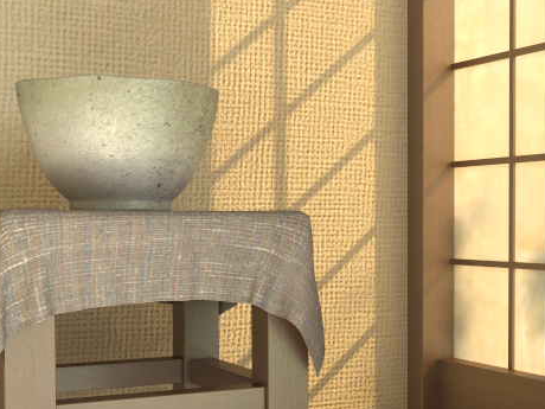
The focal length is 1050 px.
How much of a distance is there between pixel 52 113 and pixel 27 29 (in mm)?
549

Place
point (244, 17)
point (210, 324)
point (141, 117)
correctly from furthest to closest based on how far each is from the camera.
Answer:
point (244, 17)
point (210, 324)
point (141, 117)

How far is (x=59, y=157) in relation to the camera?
188 cm

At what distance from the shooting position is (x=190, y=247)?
1766 mm

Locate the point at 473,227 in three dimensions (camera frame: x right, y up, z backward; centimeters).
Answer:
(50, -6, -260)

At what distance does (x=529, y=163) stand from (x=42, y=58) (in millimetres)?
1102

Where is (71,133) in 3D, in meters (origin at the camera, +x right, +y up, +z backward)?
(-0.34, 0.12, -1.85)

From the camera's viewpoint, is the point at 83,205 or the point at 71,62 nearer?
the point at 83,205

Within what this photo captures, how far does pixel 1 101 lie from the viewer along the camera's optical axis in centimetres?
231

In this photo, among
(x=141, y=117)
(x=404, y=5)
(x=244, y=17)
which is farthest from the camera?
(x=404, y=5)

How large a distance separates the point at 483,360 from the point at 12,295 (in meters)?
1.30

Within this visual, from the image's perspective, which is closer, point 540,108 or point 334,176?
point 540,108

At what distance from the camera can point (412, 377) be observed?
105 inches

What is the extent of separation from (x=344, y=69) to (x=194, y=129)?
0.82 m

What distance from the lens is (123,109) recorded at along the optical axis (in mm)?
1828

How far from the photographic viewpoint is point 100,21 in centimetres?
240

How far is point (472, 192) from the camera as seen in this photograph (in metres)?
2.60

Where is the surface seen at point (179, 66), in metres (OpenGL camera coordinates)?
(-0.21, 0.31, -2.47)

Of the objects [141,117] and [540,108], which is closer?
[141,117]

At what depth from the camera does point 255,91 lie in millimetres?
2547

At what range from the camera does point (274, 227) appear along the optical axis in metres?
1.83

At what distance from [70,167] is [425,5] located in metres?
1.16

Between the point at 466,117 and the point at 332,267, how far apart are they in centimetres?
51
